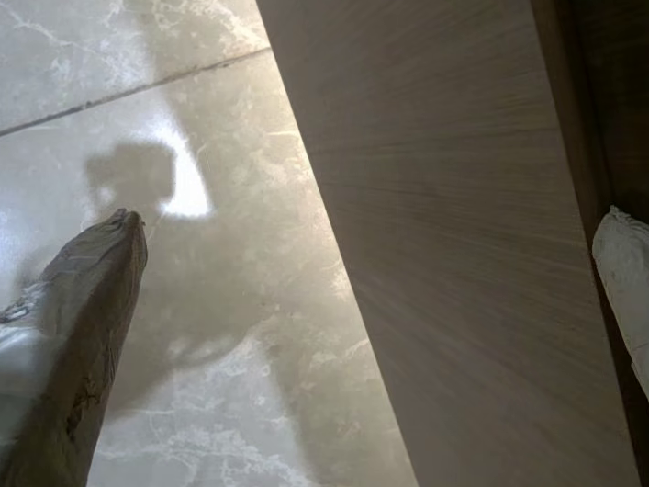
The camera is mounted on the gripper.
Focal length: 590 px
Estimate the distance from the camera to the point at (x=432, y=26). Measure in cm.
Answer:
Estimated at 15.3 centimeters.
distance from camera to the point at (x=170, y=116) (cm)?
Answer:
Roughly 55.7 centimeters.
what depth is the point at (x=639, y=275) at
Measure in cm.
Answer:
It's about 9.6 centimeters away.
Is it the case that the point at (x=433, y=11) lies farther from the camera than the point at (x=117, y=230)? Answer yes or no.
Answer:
Yes.
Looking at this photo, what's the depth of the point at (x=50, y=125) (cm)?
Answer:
53.3 centimeters, roughly.
